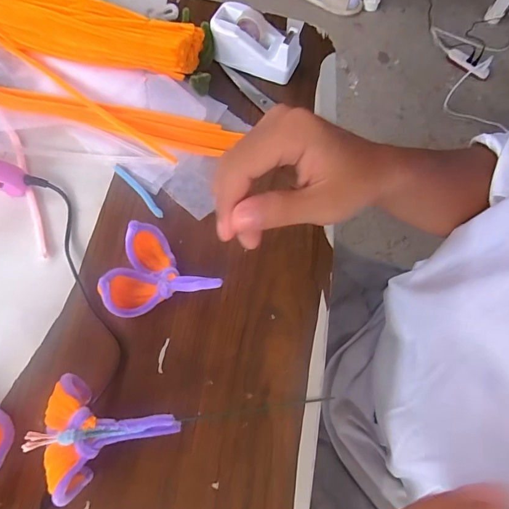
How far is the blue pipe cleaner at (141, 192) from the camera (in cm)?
38.5
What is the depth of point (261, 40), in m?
0.423
